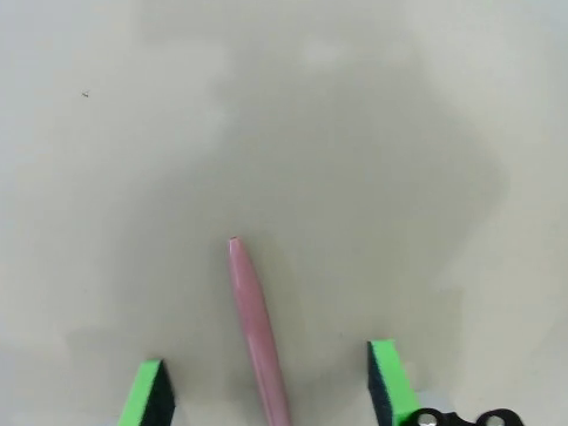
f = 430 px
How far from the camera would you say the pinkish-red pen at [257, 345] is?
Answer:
~5.6 inches
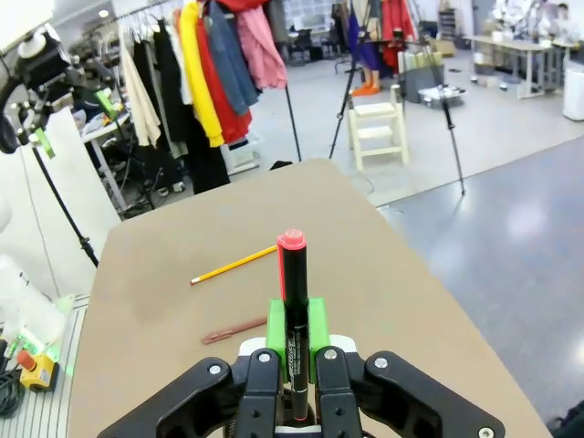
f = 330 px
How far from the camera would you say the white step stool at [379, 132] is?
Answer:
~106.7 inches
